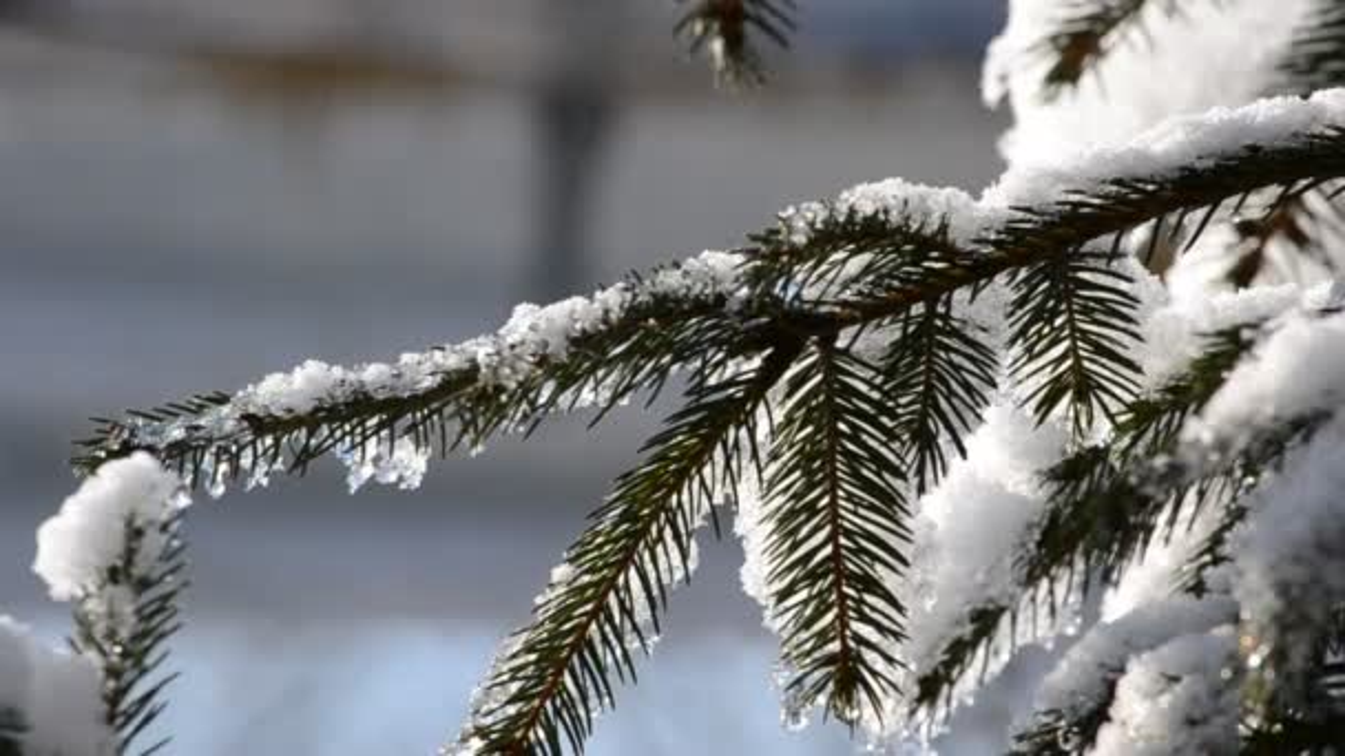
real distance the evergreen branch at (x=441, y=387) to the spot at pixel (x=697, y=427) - 5 centimeters
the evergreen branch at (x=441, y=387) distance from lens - 47 centimeters
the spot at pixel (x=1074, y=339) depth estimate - 48 centimeters
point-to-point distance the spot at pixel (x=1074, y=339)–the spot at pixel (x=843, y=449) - 5 centimeters
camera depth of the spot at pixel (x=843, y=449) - 48 centimeters
